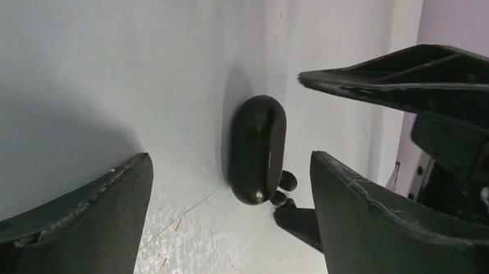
The shut black case seen at (x=258, y=149) is at a depth of 197 millimeters.
In the photo, the shut black case seen at (x=258, y=149) is found to the right of the gripper.
